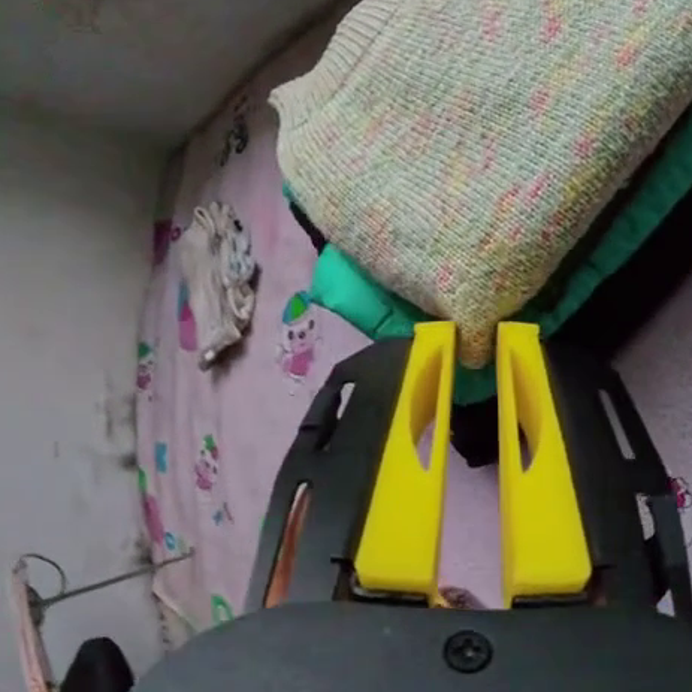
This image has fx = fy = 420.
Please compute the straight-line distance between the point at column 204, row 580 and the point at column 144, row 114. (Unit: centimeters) 99.6 cm
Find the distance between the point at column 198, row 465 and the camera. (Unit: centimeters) 71.9 cm
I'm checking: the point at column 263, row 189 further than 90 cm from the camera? no
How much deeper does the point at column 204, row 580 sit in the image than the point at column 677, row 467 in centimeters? 47.9 cm
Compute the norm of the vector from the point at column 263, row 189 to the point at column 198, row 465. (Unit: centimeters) 47.5 cm
